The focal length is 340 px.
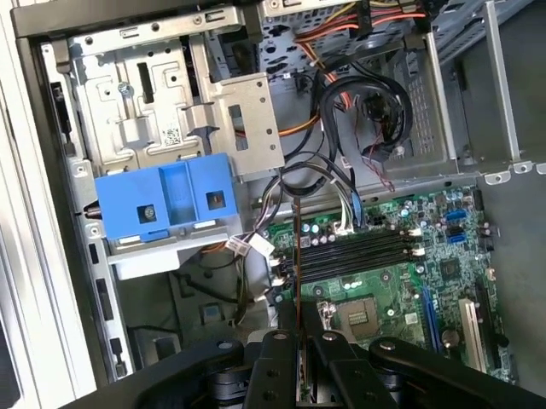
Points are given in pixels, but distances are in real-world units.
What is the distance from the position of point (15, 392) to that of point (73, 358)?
79 mm

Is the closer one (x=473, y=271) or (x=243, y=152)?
(x=243, y=152)

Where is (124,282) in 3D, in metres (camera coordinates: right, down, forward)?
(-0.104, 0.052, 0.233)

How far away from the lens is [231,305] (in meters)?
0.37

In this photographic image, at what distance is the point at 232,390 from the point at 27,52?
219 millimetres

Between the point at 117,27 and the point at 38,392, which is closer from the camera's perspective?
the point at 117,27

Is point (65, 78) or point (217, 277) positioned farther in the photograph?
point (217, 277)

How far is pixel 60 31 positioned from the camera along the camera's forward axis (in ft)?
0.64

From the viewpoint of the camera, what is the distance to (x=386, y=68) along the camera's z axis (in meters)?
0.30

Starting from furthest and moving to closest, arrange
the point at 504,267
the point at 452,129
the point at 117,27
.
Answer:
the point at 452,129
the point at 504,267
the point at 117,27

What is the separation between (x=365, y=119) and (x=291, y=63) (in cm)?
9.9

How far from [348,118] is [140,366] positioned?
11.58 inches

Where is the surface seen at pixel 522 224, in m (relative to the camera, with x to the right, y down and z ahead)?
(0.234, 0.015, 0.313)

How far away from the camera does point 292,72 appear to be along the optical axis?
1.109ft

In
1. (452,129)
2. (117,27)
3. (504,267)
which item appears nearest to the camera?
(117,27)

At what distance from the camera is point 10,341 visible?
0.37 meters

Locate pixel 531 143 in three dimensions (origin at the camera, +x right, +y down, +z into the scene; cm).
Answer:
(21.5, -5.4, 27.8)

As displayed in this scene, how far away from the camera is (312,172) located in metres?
0.37

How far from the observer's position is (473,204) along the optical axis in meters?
0.36

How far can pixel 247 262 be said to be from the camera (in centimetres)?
36.3

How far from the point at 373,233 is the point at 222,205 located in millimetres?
208

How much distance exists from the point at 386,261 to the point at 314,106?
0.18m

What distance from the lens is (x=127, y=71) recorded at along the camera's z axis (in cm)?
20.8
